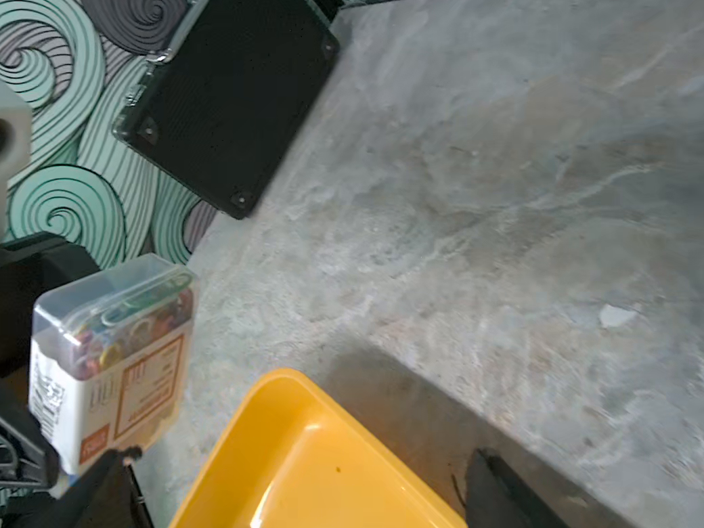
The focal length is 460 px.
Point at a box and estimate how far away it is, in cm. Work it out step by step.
Position in the image: (111, 324)
Opposite edges: (30, 358), (186, 369)
Apparent size = sqrt((186 - 30)^2 + (369 - 358)^2) = 156 px
Actual size ≈ 4.9 cm
Distance = focal length * actual size / apparent size = 460 * 4.9 / 156 = 14.4 cm
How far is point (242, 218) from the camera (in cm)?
65.5
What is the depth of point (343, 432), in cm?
39.0
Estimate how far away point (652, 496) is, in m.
0.250
